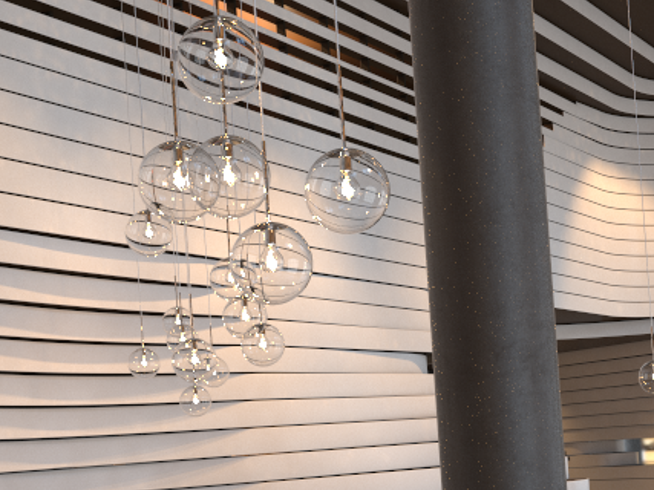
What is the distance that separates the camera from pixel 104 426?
828 centimetres

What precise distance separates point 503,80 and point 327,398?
5.67 meters

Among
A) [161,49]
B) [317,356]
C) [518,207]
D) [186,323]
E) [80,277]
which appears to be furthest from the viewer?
[317,356]

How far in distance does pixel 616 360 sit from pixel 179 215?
50.7ft

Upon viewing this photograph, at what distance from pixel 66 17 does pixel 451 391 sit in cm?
476

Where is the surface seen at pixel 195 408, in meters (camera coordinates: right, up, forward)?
(-0.70, -0.87, 7.26)

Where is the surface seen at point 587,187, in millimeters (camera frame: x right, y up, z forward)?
(2863, 638, 14822)

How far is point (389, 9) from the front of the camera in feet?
37.2

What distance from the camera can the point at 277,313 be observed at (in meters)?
9.23

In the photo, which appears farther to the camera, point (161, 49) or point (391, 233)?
point (391, 233)

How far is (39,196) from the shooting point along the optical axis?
7434mm

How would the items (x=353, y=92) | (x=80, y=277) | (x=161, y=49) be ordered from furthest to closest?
(x=353, y=92) → (x=161, y=49) → (x=80, y=277)

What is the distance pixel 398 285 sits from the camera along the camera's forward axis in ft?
35.7

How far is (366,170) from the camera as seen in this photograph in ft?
8.67

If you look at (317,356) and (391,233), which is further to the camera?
(391,233)

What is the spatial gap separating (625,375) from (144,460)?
33.9ft

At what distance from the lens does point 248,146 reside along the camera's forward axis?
2.79 meters

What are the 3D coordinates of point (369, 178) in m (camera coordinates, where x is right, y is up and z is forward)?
(0.08, 0.13, 2.64)

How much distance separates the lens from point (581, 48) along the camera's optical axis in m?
13.9

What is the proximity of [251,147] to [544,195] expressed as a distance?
1.46m

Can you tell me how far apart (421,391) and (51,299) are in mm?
3718

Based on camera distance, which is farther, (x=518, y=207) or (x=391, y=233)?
(x=391, y=233)

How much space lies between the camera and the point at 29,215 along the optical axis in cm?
735
